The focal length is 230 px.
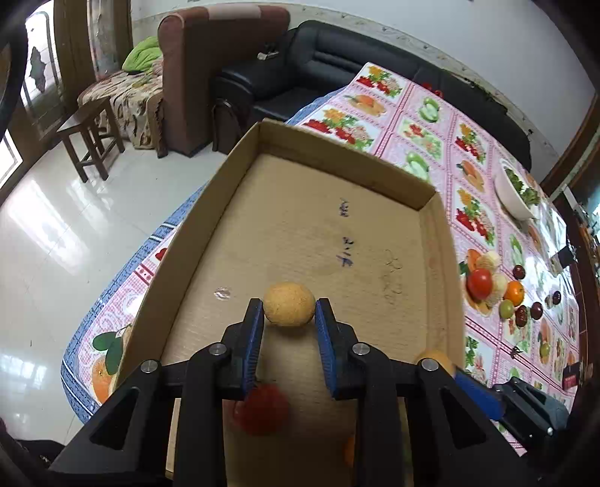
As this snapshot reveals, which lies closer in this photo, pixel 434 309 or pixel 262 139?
pixel 434 309

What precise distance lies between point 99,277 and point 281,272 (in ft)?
3.83

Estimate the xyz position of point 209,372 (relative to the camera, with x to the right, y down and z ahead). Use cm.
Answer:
(-2.7, 4.3, 6.6)

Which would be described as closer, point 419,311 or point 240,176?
point 419,311

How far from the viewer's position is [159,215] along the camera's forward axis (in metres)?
1.08

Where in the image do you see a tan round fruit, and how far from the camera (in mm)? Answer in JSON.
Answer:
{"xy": [289, 304], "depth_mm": 114}

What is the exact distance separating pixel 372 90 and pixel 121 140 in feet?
5.58

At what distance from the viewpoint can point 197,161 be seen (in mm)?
1307

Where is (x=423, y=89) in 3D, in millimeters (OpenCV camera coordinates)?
(316, -366, 379)

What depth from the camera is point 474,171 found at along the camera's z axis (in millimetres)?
338

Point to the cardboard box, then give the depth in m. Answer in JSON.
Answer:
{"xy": [319, 232], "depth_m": 0.190}

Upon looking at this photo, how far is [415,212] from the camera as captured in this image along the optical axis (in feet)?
0.77

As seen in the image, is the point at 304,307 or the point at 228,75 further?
the point at 228,75

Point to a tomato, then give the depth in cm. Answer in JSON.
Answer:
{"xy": [480, 283], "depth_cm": 18.0}

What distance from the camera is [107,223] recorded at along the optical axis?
1.01 m

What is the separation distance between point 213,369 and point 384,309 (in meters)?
0.14

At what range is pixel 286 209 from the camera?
7.71 inches

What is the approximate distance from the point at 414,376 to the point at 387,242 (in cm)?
15.2

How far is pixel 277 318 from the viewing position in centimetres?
11.5

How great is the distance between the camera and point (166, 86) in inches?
34.58
